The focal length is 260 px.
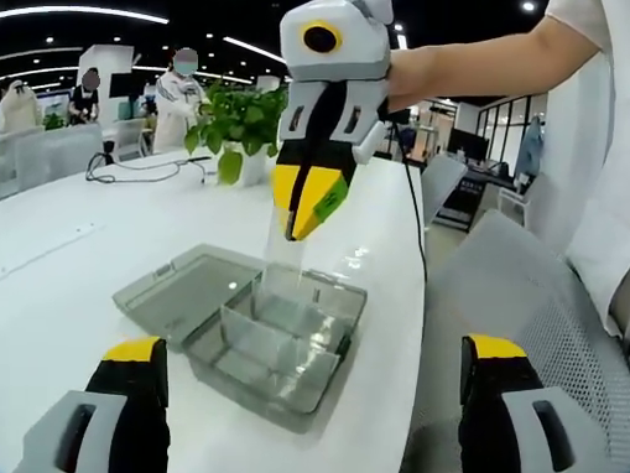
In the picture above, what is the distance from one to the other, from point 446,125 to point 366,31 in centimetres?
583.7

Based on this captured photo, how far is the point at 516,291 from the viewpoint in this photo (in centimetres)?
21.0

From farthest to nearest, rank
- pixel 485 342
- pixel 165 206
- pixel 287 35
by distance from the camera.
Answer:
pixel 165 206, pixel 287 35, pixel 485 342

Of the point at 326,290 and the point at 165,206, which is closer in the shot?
the point at 326,290

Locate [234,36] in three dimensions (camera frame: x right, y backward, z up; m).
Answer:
(-1.535, -3.729, 3.806)

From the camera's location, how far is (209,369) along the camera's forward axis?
16.1 cm

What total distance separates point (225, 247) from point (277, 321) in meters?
0.18

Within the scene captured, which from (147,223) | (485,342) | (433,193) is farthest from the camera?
(433,193)

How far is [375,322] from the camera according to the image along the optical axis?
29.5 cm

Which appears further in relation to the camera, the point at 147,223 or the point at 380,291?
the point at 147,223

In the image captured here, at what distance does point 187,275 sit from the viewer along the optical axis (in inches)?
11.27

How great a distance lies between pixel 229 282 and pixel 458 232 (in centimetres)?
300.6

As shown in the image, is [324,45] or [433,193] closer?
[324,45]

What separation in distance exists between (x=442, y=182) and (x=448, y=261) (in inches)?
35.73

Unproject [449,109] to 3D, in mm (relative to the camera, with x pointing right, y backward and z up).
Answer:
(3043, -4779, 2808)

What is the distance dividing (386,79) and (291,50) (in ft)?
0.24

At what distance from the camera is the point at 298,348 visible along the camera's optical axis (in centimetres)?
19.1

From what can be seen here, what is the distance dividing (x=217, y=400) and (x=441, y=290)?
31.1cm

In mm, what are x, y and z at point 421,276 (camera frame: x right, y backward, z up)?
(175, -401, -67)

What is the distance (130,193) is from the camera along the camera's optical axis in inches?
22.04

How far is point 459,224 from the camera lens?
2.78 metres

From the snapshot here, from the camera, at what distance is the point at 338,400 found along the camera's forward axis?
0.20 m

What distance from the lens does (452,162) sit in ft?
3.72
